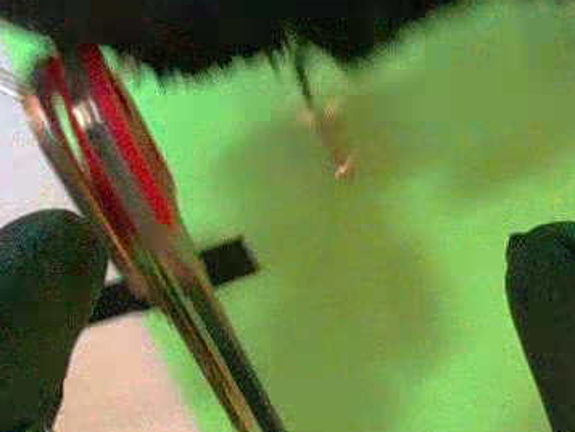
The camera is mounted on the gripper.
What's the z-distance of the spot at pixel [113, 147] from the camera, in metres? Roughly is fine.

0.07m

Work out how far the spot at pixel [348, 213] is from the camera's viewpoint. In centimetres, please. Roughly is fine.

24cm

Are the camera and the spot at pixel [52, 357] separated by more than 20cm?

nope

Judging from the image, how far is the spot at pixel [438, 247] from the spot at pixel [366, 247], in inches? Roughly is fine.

1in

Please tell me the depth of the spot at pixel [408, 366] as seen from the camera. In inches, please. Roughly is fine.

10in

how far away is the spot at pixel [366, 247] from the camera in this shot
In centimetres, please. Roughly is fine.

25cm

